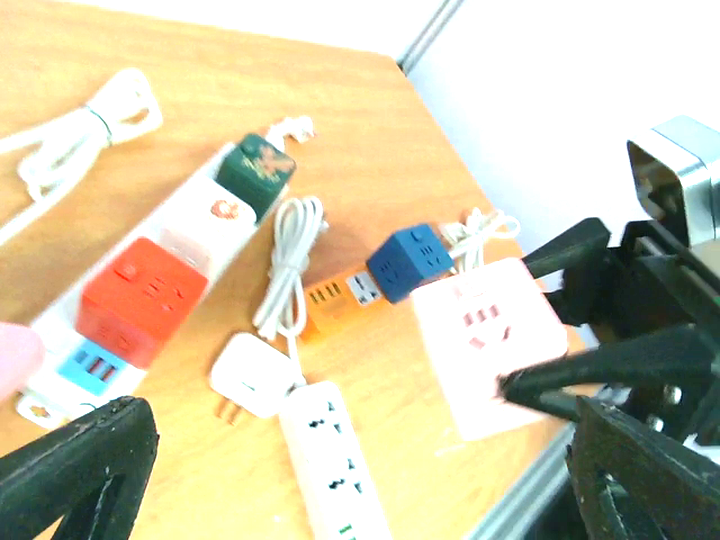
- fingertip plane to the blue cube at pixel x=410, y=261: 33.0 centimetres
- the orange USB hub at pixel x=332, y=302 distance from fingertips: 34.3 centimetres
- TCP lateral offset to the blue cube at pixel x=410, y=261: Right: 4.8 centimetres
